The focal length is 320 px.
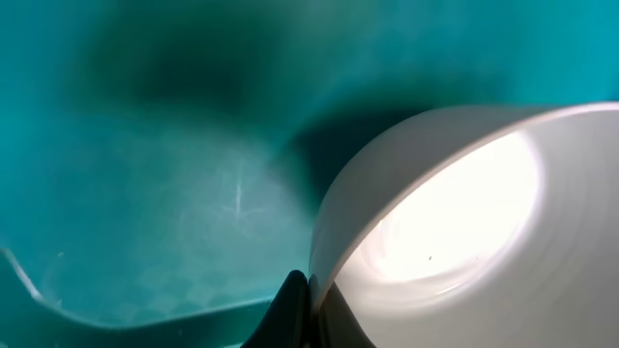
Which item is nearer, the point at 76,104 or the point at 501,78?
the point at 76,104

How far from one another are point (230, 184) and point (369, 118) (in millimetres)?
64

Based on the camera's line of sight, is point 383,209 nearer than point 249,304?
Yes

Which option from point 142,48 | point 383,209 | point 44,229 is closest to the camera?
point 383,209

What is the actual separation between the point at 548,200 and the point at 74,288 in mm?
204

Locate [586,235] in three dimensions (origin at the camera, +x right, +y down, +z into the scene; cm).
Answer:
(10.4, 2.3, 11.7)

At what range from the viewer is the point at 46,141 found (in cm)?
10.8

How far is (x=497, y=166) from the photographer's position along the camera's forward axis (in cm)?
12.0

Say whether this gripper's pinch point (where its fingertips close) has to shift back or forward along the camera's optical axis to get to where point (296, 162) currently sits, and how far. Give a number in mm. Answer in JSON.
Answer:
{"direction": "forward", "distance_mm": 37}

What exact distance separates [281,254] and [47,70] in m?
0.114

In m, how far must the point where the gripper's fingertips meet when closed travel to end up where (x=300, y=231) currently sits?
0.054

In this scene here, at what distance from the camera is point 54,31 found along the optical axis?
0.312 feet

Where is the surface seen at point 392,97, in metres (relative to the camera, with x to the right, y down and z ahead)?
(0.033, -0.032, 0.128)

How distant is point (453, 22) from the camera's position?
0.391 feet

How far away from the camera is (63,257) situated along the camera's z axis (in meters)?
0.129

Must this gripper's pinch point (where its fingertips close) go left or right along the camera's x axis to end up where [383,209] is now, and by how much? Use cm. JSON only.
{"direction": "right", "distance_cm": 1.7}

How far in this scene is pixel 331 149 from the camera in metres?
0.133

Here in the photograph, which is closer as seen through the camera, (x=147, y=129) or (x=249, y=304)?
(x=147, y=129)

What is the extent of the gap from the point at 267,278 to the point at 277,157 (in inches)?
2.63

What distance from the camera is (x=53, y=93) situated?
0.102 meters

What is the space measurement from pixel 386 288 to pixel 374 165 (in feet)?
0.243

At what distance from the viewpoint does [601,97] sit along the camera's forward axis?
0.493 feet

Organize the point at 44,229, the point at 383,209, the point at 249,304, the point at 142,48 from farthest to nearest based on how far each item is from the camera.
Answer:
1. the point at 249,304
2. the point at 44,229
3. the point at 142,48
4. the point at 383,209

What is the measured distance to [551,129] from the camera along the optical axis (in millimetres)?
106

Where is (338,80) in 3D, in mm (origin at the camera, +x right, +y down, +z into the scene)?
(11, -36, 120)

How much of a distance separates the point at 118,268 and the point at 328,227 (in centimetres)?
10.4

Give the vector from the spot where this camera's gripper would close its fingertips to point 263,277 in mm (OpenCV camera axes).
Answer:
(-23, 18, 62)
